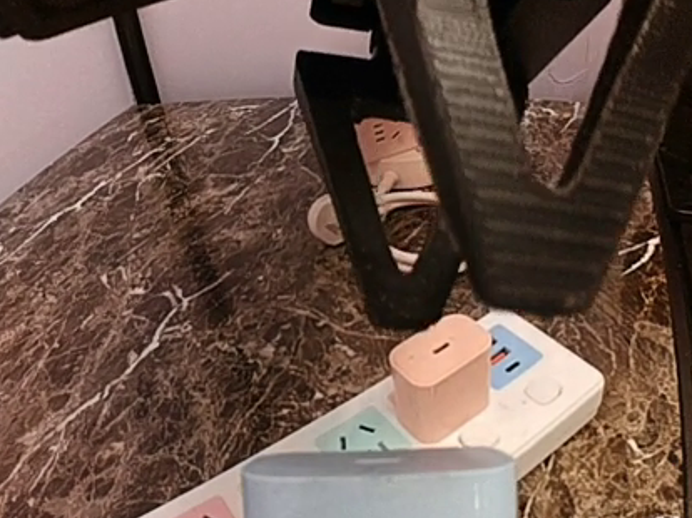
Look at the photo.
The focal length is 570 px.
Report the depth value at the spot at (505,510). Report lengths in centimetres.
7.5 cm

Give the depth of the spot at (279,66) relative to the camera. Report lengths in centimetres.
79.3 cm

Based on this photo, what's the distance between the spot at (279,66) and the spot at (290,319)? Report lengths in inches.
20.8 in

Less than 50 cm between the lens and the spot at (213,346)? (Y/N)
Y

